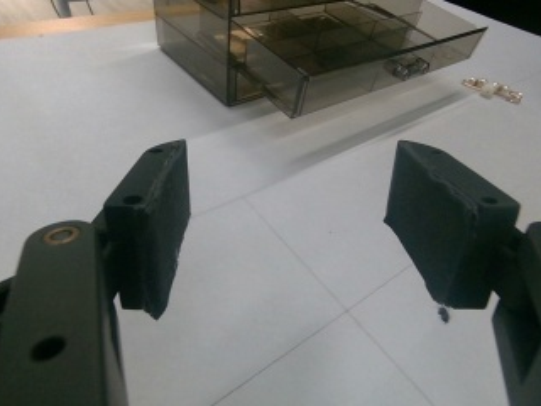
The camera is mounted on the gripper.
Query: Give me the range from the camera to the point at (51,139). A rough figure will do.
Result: About 24 centimetres
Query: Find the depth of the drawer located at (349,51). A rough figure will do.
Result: About 33 centimetres
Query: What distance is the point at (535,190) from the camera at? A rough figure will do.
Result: About 26 centimetres
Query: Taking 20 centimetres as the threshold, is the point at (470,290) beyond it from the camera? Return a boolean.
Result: False
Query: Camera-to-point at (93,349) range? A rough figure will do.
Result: About 5 centimetres
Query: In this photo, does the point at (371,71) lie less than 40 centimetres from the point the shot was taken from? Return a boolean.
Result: True
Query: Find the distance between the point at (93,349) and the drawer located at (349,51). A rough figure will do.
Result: About 34 centimetres
